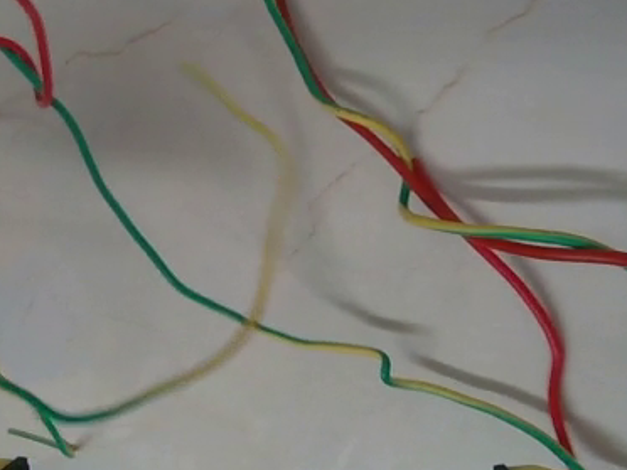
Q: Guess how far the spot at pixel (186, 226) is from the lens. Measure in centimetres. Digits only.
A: 25.7
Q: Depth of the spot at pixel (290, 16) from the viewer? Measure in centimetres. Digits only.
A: 23.0
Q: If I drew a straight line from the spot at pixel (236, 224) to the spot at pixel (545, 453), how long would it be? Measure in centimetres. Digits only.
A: 12.6
